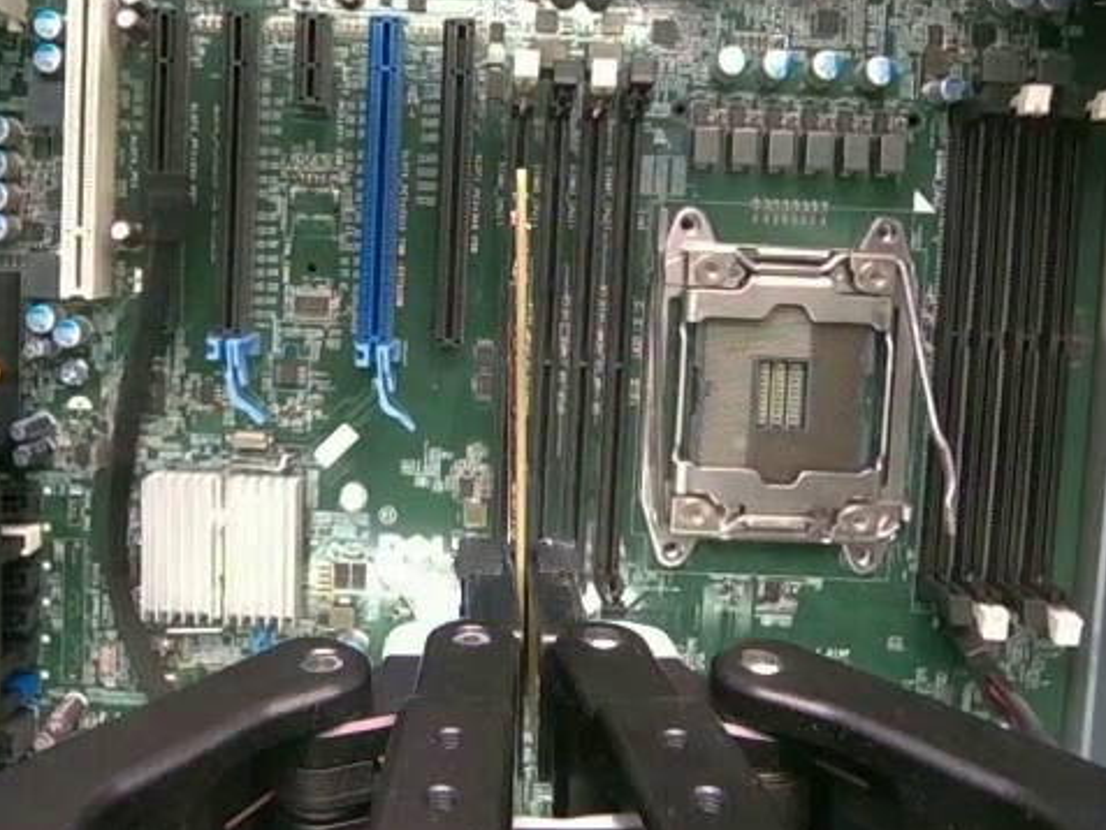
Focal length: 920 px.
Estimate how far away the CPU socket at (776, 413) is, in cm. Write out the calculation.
Physical size ≈ 8.3 cm
Opposite edges: (773, 541), (781, 249)
Size in pixels = √((781 − 773)² + (541 − 249)²) = 292 px
Depth = focal length × physical size ÷ size in pixels = 920 × 8.3 ÷ 292 = 26.2 cm
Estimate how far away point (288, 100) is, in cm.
25.9
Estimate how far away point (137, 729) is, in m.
0.088
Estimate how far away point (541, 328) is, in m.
0.258
